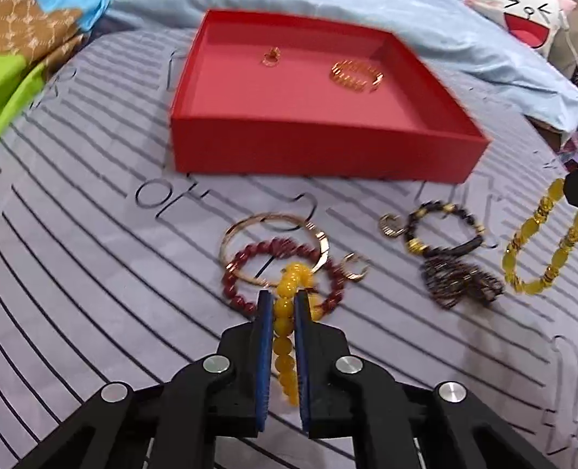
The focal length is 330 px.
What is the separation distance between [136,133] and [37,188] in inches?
3.70

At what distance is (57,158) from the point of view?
0.215 m

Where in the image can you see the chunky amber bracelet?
(540,249)

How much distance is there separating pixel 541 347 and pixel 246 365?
22.6 cm

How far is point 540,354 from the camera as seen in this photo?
179 millimetres

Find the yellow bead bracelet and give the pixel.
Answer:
(286, 338)

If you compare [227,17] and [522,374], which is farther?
[227,17]

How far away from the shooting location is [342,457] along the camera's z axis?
13.7 centimetres

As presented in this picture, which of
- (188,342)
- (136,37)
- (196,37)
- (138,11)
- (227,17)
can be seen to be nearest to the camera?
(188,342)

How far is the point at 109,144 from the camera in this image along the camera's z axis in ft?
0.762

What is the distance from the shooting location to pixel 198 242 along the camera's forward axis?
0.642 ft

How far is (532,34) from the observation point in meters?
0.789

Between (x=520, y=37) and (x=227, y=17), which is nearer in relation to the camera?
(x=227, y=17)

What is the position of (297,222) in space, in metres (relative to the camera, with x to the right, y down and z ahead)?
(0.006, -0.008, 0.215)

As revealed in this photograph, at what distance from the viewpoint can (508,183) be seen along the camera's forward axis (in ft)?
0.937

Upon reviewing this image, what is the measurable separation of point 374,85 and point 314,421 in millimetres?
358

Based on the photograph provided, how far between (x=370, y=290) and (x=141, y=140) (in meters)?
0.204

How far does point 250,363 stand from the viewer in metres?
0.083

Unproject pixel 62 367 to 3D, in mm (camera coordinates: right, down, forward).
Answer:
(-117, 72, 136)
